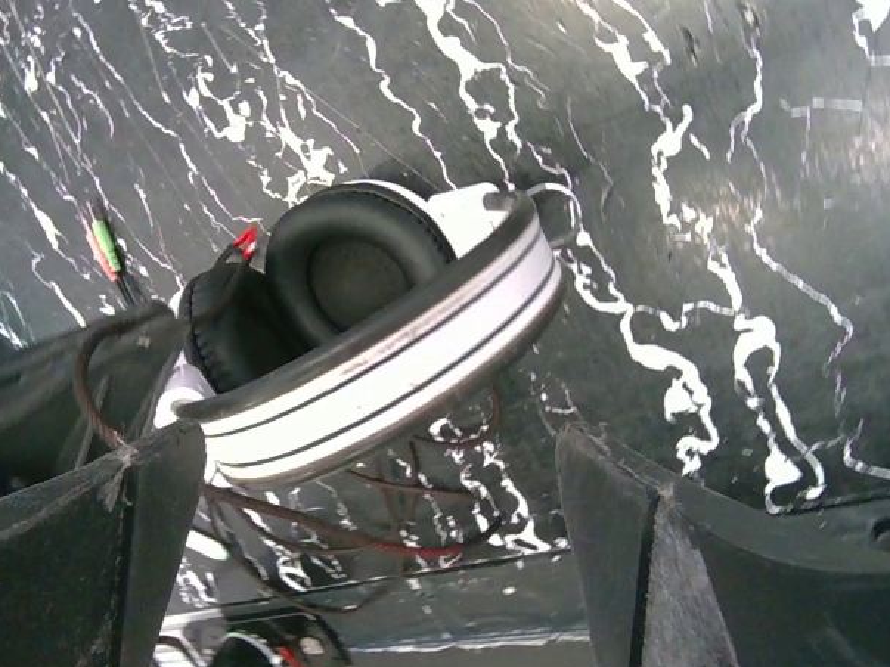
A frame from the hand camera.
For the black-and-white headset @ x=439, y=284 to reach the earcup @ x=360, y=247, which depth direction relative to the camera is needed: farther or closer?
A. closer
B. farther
B
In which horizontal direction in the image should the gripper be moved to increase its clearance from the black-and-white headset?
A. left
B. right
A
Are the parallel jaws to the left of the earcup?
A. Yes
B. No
B
